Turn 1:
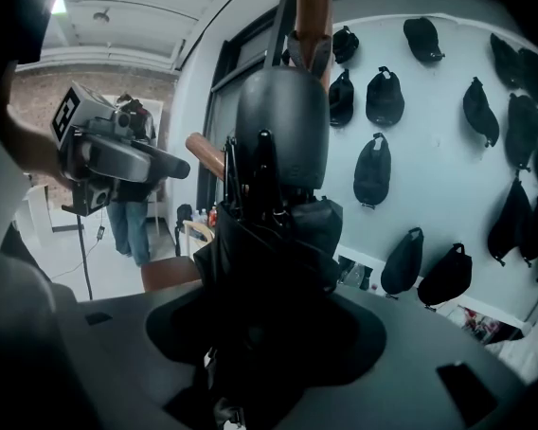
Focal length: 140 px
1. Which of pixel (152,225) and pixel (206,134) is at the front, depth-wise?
pixel (206,134)
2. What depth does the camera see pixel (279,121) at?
3.2 inches
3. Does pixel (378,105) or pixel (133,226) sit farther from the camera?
pixel (133,226)
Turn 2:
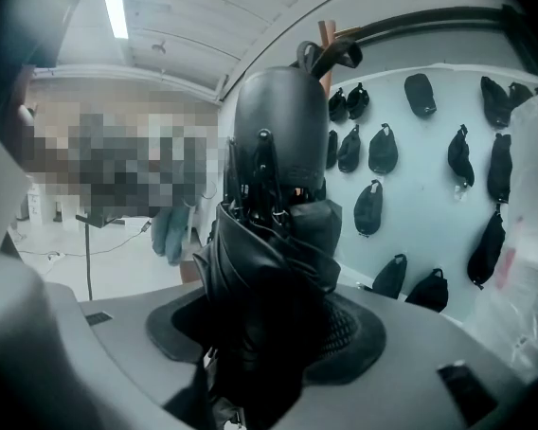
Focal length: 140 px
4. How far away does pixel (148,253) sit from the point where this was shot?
59.0 inches
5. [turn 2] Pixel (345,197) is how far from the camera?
30.6 inches
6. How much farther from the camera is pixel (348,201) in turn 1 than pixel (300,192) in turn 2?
19.1 inches
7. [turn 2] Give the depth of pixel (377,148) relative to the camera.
22.8 inches
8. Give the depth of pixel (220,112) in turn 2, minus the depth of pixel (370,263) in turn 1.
69.4 inches
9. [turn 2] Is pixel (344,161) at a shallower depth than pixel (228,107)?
yes
